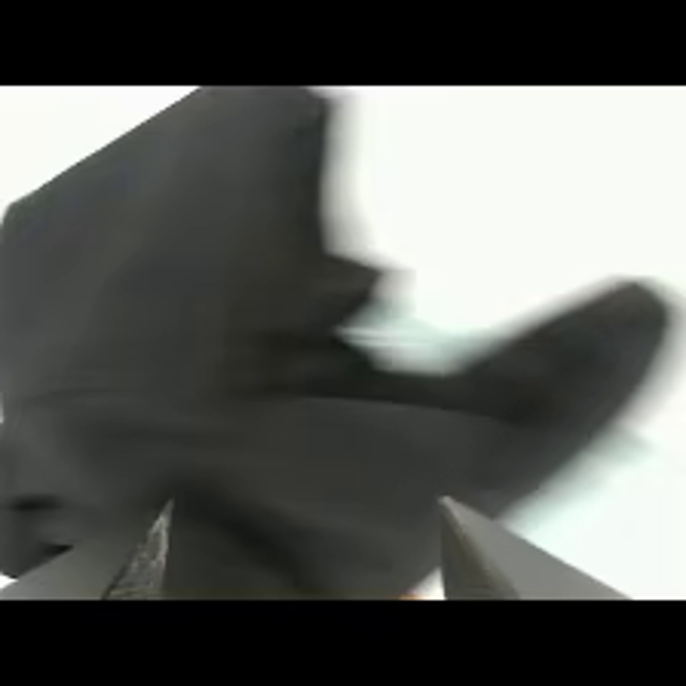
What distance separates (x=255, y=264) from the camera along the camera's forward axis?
310 millimetres

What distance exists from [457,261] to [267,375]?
9.6 centimetres

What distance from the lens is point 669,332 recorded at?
0.868 ft

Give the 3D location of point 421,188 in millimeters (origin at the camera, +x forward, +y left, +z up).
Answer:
(299, -52, 82)

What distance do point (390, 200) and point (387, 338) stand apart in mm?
60

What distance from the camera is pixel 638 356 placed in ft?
0.886

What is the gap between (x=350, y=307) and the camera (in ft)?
1.030

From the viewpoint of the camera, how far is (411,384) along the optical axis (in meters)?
0.304

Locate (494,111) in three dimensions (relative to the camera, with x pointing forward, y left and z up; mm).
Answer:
(276, -77, 106)

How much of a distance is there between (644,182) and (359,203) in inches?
4.45

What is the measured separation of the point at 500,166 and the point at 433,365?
8.6 centimetres

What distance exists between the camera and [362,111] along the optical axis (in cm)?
30.4

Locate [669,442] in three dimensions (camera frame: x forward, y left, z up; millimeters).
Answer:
(275, -145, -24)

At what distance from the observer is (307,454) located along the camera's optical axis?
0.312 metres

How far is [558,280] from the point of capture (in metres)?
0.280

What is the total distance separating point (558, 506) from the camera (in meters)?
0.299

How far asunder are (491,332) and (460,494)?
0.234 feet
